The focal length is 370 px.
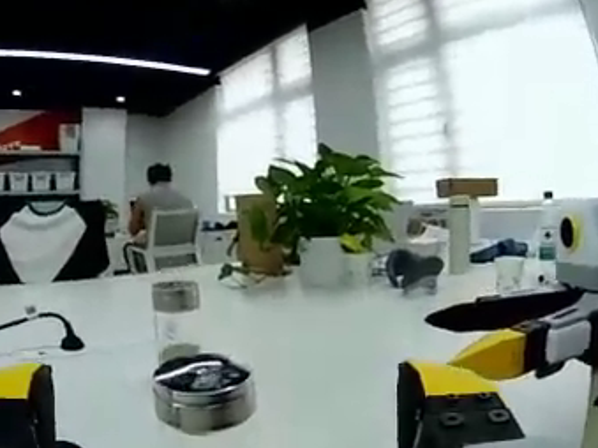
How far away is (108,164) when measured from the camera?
4.65 meters

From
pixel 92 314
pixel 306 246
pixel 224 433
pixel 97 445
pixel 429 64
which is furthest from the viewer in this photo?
pixel 429 64

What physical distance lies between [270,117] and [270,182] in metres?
2.81

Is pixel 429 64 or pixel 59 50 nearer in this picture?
pixel 429 64

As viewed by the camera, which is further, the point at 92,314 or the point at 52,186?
the point at 52,186

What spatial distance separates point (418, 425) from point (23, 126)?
5.65m

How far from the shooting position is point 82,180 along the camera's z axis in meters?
4.33

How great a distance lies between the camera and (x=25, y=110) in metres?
4.01

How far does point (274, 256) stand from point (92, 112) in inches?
188.42

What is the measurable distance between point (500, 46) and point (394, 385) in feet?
7.66

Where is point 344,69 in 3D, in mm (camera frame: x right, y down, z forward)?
(414, -1252, 2860)

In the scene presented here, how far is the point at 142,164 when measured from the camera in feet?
16.75

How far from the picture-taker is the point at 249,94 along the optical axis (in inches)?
153.15

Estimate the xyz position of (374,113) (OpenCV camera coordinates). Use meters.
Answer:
(0.596, -0.820, 2.697)

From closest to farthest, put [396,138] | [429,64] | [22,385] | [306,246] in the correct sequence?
[22,385] → [306,246] → [429,64] → [396,138]

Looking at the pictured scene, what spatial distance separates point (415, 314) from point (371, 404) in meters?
0.35

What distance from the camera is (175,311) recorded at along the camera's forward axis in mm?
377

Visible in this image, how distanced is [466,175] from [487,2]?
117.8cm

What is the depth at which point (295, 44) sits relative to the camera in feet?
10.85

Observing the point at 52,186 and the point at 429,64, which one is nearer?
the point at 429,64

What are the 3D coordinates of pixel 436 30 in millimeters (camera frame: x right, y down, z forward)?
(1032, -1319, 2244)

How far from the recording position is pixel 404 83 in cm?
250.2

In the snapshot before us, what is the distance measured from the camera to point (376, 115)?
2690mm
